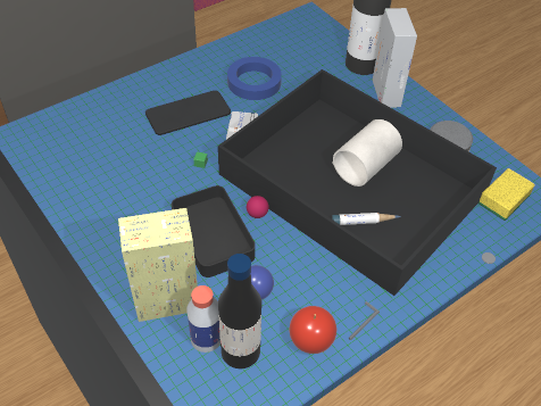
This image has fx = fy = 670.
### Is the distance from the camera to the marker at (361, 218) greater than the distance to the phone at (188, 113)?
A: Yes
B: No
B

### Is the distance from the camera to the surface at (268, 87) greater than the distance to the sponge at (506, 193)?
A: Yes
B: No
A

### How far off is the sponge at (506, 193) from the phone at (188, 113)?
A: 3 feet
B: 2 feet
B

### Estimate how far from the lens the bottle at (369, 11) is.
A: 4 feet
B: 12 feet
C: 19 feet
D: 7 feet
A

